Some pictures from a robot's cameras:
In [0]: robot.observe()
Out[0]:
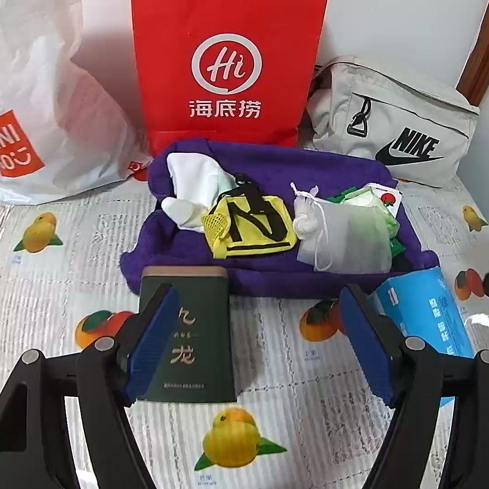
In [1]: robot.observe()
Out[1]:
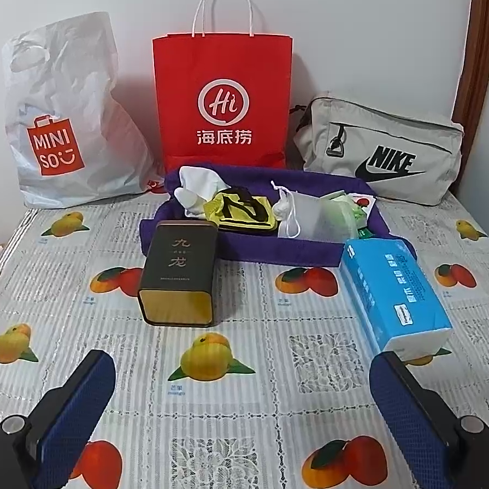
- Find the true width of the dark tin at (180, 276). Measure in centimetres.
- Width-wise, the dark tin at (180, 276) comes in at 7.8 centimeters.
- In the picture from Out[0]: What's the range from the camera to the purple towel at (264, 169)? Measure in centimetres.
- In camera coordinates, the purple towel at (264, 169) has a depth of 40.7 centimeters.
